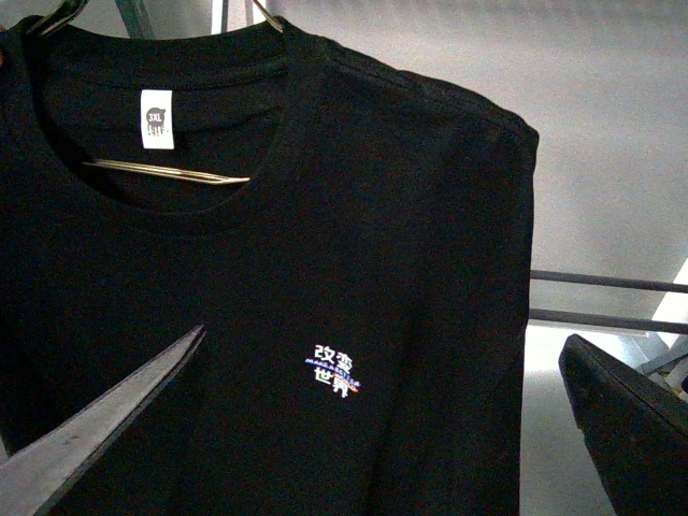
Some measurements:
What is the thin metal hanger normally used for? It is used for hanging up clothes.
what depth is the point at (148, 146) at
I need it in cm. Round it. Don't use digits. Twenty-five centimetres
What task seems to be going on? The gripper seems to be handling a black shirt on a hanger, perhaps to hang it up or take it down.
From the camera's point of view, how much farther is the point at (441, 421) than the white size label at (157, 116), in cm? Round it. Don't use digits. Five centimetres
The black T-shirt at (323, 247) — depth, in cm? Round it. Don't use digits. Twenty-five centimetres
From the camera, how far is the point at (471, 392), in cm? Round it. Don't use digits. Twenty-eight centimetres
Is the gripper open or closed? It is open.
